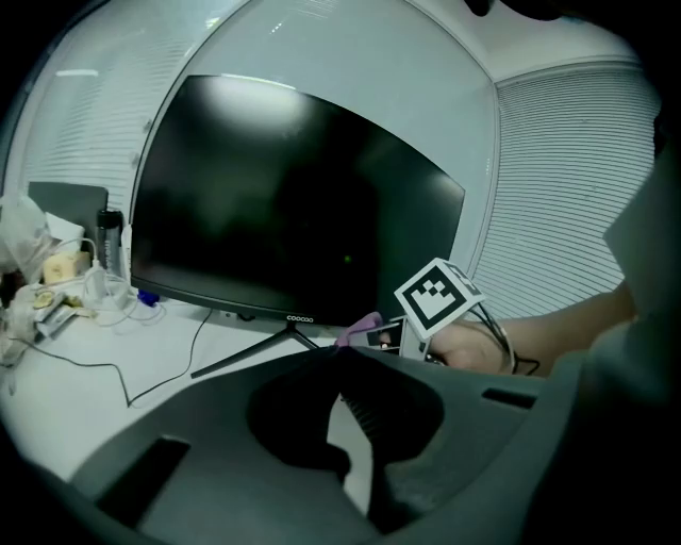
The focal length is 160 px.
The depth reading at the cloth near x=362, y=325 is twenty-seven centimetres.
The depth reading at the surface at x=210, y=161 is sixteen centimetres.
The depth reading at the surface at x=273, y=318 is twenty-five centimetres.
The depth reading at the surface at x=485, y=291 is sixty centimetres.
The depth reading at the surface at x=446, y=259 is thirty-three centimetres.
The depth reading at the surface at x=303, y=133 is eighteen centimetres.
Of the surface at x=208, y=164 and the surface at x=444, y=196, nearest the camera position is the surface at x=208, y=164.
